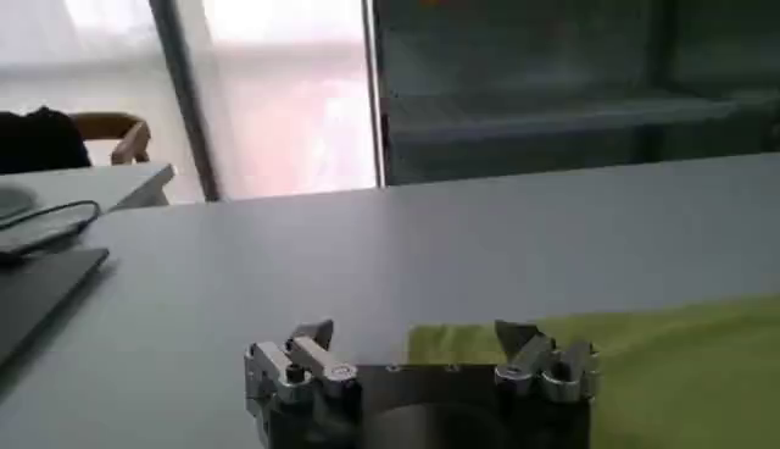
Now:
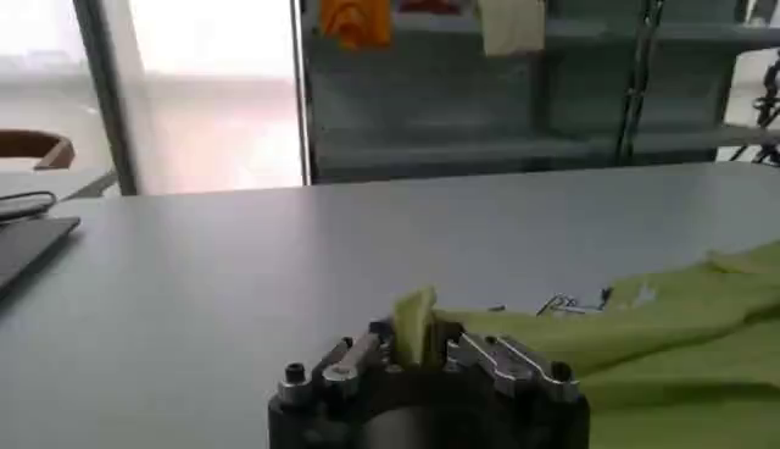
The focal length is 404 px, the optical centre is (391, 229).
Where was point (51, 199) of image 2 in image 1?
[94, 211]
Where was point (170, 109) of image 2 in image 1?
[237, 81]
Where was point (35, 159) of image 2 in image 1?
[117, 140]
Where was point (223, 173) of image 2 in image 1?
[293, 147]
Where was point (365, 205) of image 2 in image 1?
[455, 222]
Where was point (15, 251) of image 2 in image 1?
[15, 313]
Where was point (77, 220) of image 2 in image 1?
[105, 252]
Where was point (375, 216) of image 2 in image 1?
[472, 244]
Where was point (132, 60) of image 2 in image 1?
[199, 31]
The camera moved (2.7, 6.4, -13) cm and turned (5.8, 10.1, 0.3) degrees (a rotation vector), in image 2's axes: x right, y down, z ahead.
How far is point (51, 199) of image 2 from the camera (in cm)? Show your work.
Match in image 1: (94, 211)
Lens distortion: small
With the camera's turn undone = (94, 211) rotated by (-5.8, -10.1, -0.3) degrees = (-34, 254)
Shift in x = -34 − 51 = -85 px
Pixels from centre = -34 − 391 = -425 px
Depth = (focal length × move right − pixels from centre × move ahead) ÷ shift = (404 × 2.7 − (-425) × (-13)) ÷ (-85) = (1090.8 − 5525) ÷ (-85) = -4434.2 ÷ (-85) = 52.2 cm
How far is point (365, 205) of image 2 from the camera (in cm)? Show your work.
Match in image 1: (455, 222)
Lens distortion: small
With the camera's turn undone = (455, 222) rotated by (-5.8, -10.1, -0.3) degrees = (383, 263)
Shift in y = 263 − 205 = 58 px
Pixels from centre = 263 − 229 = 34 px
Depth = (focal length × move down − pixels from centre × move ahead) ÷ shift = (404 × 6.4 − 34 × (-13)) ÷ 58 = (2585.6 − (-442)) ÷ 58 = 3027.6 ÷ 58 = 52.2 cm
